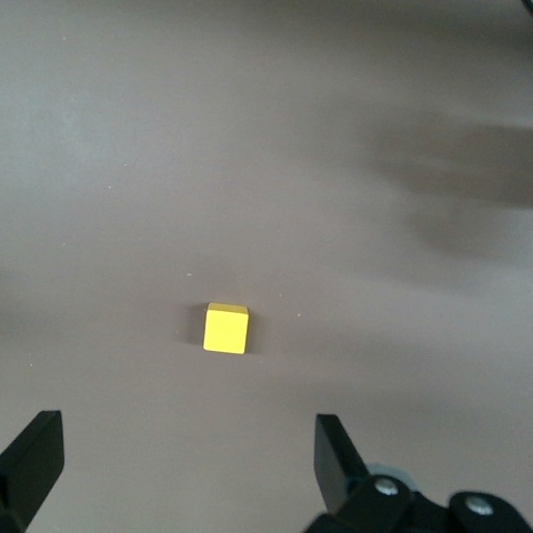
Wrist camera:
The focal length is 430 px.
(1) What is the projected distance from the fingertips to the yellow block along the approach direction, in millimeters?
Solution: About 345 millimeters along the axis.
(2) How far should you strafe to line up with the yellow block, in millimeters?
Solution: Just about 21 millimeters right.
